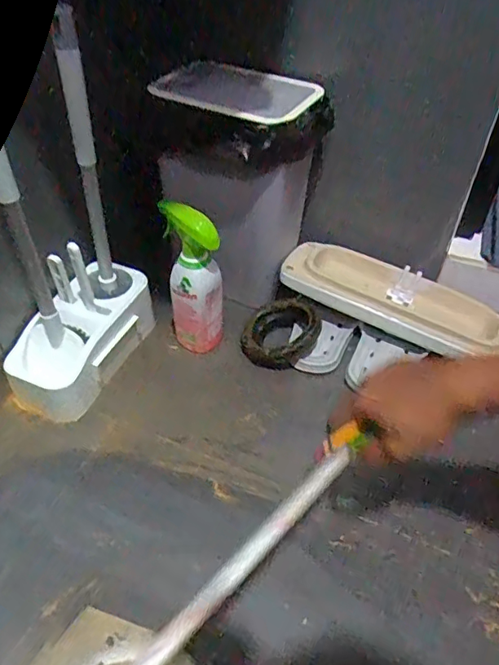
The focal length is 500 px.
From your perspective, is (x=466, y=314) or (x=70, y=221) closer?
(x=70, y=221)

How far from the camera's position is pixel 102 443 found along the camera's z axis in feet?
2.151

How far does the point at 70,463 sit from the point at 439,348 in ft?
1.738

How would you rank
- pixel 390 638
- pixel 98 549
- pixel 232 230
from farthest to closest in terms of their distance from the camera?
pixel 232 230, pixel 98 549, pixel 390 638

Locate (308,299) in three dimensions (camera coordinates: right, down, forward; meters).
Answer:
(0.091, -0.051, 0.778)

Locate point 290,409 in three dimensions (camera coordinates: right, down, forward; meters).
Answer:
(0.057, 0.107, 0.698)

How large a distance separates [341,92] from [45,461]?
59.5 cm

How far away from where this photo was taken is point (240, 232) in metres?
0.732

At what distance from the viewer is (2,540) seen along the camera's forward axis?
1.872 feet

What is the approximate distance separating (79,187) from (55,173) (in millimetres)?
32

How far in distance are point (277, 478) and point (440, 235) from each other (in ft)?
1.607

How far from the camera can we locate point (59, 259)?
2.108 ft

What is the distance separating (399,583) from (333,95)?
58.7cm

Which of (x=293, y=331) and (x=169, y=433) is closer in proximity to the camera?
(x=169, y=433)

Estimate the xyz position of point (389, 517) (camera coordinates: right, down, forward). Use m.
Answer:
(0.166, 0.219, 0.598)

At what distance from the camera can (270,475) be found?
2.083 ft

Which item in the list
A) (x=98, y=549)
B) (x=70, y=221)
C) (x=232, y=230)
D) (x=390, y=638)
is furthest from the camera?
(x=232, y=230)

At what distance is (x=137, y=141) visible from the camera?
71.2 cm

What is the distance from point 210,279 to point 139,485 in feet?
0.922

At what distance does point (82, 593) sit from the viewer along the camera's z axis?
0.535m

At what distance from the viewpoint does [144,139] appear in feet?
2.307

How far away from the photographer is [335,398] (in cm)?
70.5

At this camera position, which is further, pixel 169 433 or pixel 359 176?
pixel 359 176
